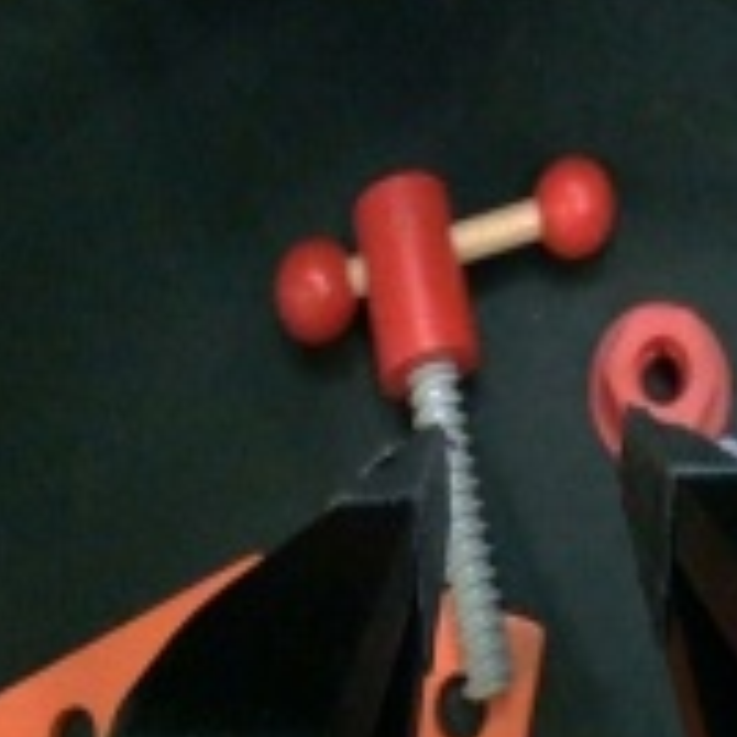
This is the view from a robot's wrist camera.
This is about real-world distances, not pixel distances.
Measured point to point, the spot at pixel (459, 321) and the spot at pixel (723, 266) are 6.8 cm apart.
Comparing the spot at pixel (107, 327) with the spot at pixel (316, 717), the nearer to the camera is the spot at pixel (316, 717).
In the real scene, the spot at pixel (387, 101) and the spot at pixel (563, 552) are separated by 10.1 cm, point to point.
